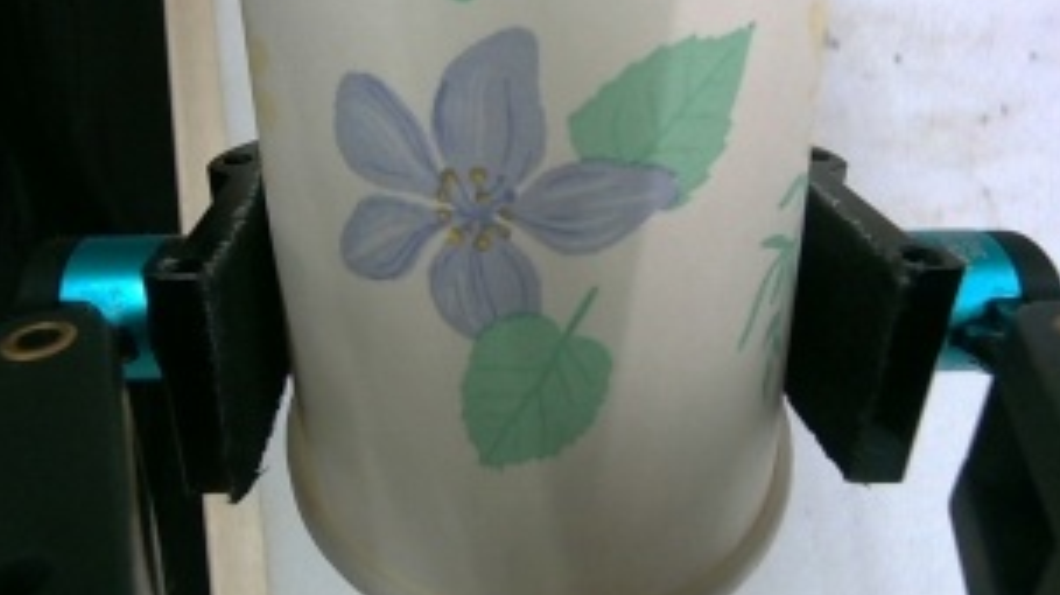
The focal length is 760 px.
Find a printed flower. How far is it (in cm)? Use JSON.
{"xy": [470, 197], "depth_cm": 7.0}
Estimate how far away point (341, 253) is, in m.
0.077
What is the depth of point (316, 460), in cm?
9.2
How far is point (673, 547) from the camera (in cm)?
8.5
